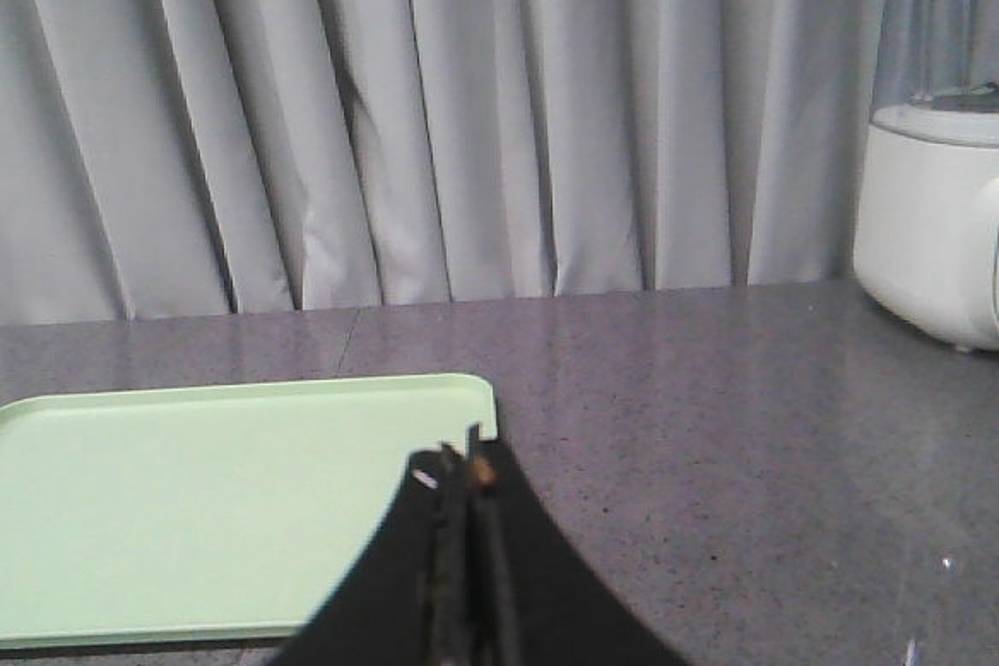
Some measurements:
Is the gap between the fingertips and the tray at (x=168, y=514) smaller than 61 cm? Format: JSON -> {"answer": true}
